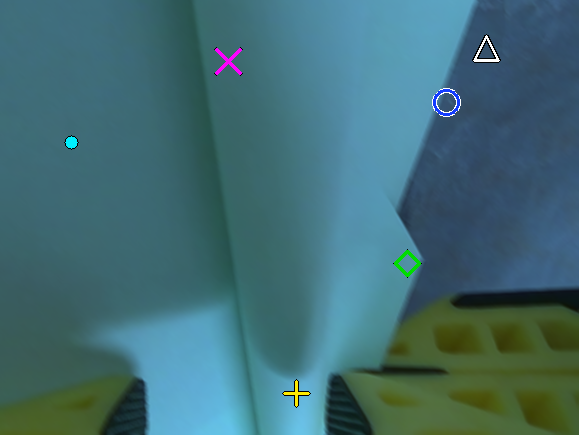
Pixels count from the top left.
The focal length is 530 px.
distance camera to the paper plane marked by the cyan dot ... 6 centimetres.
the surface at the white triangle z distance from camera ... 13 centimetres.
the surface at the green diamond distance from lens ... 13 centimetres.
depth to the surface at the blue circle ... 13 centimetres.
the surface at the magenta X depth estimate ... 8 centimetres.
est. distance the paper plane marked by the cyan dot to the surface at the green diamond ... 9 centimetres.
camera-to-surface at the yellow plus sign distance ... 12 centimetres.
